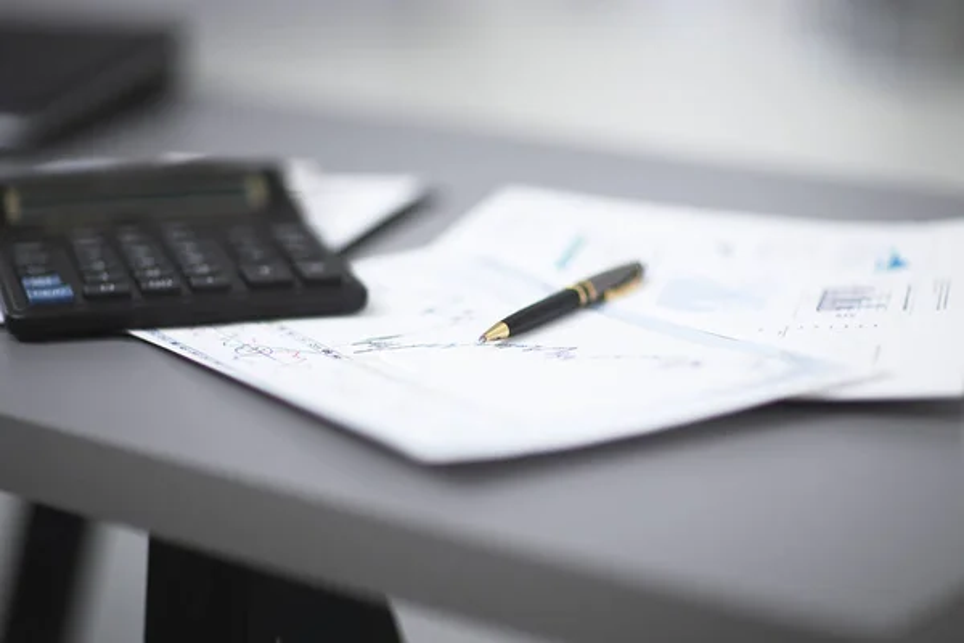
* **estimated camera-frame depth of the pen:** 1.014 m
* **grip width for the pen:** 0.012 m
